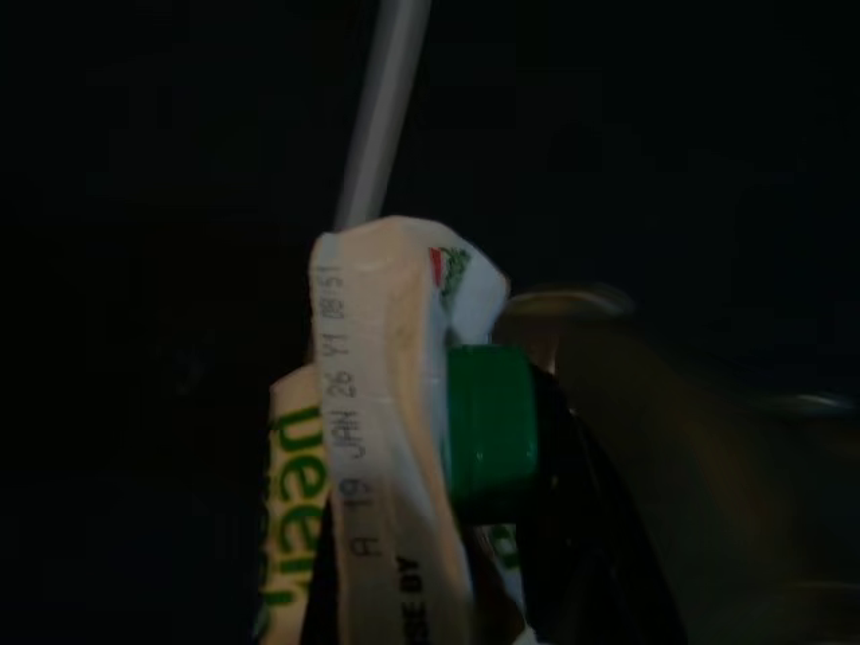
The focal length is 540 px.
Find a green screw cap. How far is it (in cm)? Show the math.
Location: (492, 429)
Edges: (493, 346), (493, 524)
Size in the image = 524 − 346 = 178 px
Actual size ≈ 2.6 cm
Distance = focal length × actual size / size in the image = 540 × 2.6 / 178 = 7.9 cm
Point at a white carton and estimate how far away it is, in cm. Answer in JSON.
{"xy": [376, 403], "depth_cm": 7.5}
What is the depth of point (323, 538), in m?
0.071
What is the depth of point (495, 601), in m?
0.074
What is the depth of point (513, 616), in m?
0.075
